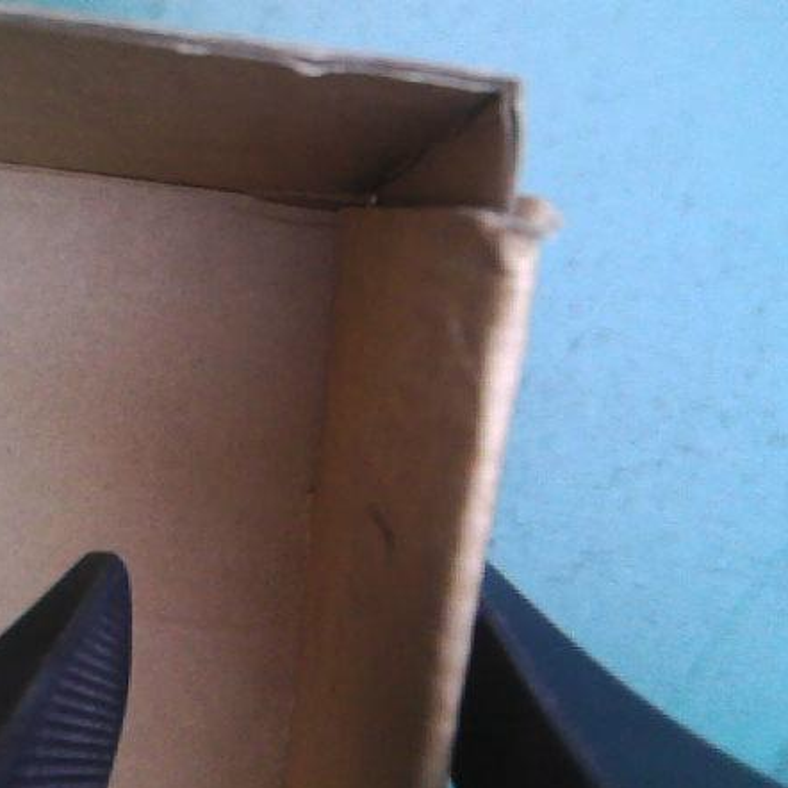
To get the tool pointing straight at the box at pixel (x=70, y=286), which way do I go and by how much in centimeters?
left by 4.5 centimeters, up by 2.8 centimeters
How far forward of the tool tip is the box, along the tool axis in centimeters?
7.7 centimeters
